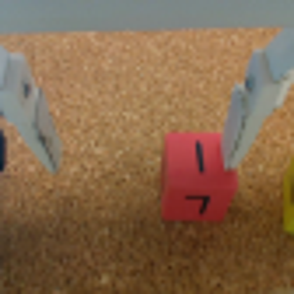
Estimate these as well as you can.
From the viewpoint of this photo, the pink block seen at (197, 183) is 16.9 centimetres away.
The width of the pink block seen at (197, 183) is 3.4 centimetres.
